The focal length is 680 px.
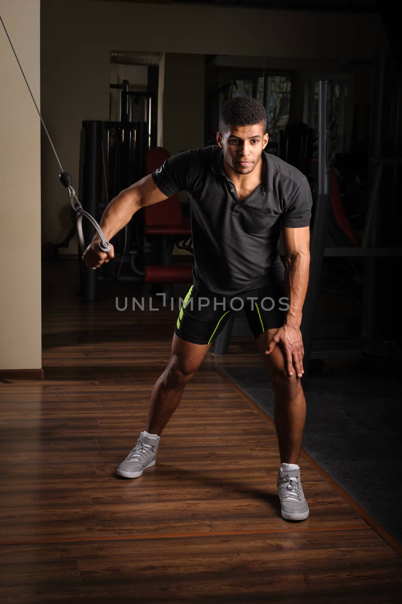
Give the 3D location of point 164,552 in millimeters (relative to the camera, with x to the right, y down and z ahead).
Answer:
(-104, 717, 1956)

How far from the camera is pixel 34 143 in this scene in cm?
347

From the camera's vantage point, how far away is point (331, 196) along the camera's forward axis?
350cm

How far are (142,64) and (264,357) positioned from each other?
7.55m

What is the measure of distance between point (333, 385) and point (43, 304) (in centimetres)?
305

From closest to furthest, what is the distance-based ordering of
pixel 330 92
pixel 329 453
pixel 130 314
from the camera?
pixel 329 453
pixel 330 92
pixel 130 314

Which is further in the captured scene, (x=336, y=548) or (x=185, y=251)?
(x=185, y=251)

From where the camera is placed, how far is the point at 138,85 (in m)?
8.98

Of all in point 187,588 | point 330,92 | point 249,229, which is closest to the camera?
point 187,588

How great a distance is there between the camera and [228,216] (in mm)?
2125

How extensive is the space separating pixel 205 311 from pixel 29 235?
1.63 meters

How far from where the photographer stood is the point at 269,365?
7.21 ft

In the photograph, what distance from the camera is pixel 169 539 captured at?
204cm

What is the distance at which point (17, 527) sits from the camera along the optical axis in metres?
2.08

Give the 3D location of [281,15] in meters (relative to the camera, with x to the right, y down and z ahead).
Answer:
(1.04, -3.74, 8.93)

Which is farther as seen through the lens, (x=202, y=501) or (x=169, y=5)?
(x=169, y=5)

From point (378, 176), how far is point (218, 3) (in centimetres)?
584

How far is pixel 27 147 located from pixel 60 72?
5938mm

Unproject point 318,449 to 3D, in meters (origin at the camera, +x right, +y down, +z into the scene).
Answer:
(0.48, 0.61, 2.82)

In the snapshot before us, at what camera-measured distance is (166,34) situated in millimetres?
8750

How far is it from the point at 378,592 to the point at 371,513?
478 mm

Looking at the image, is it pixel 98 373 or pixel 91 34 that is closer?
pixel 98 373

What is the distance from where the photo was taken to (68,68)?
8.90 m
